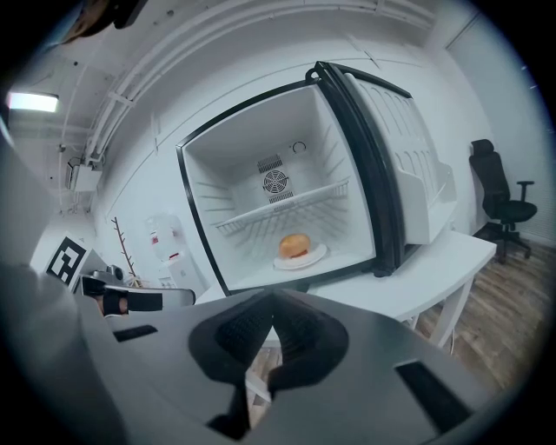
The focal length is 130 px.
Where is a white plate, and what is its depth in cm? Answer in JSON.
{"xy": [317, 256], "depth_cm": 32.8}
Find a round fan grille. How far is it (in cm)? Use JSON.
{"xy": [274, 182], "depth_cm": 45.9}
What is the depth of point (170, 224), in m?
1.084
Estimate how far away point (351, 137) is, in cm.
20.7
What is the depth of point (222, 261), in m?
0.336
